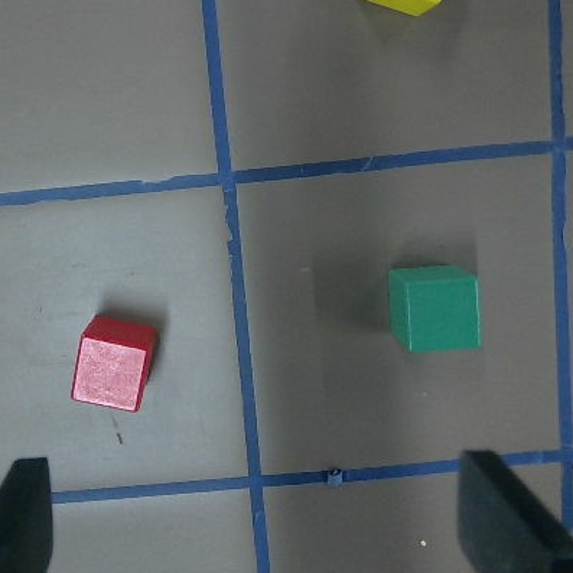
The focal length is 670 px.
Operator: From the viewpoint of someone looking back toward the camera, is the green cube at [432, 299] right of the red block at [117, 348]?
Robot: no
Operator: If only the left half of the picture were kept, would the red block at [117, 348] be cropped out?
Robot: no
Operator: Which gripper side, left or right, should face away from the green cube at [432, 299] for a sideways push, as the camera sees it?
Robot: left
